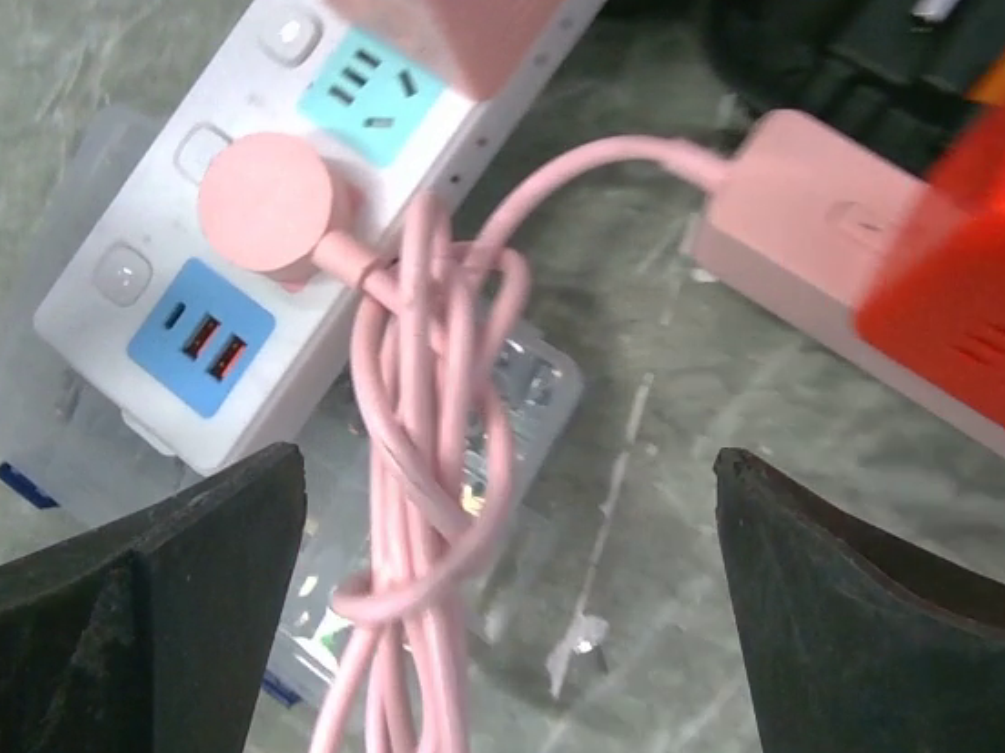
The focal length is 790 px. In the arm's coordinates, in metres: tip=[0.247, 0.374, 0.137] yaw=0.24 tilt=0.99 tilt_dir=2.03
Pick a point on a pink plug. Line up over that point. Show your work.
Pink plug: at (279, 206)
Where the gripper would land: (635, 445)
Gap right in the image ≈ -0.071 m
Gap up in the image ≈ 0.063 m
Image right, in the arm's axes = (cos(yaw), sin(yaw)) = (cos(0.24), sin(0.24)) = (0.971, 0.238)
Image up, in the arm's axes = (-sin(yaw), cos(yaw)) = (-0.238, 0.971)
Move = gap right × image right + gap up × image up = -0.071 × (0.971, 0.238) + 0.063 × (-0.238, 0.971) = (-0.084, 0.044) m
Target = tip + move = (0.247, 0.374) + (-0.084, 0.044) = (0.163, 0.418) m
Length of the move = √((-0.084)² + 0.044²) = 0.095 m
Lined up before the move (within 0.02 m)? 0.095 ≥ 0.02, so no
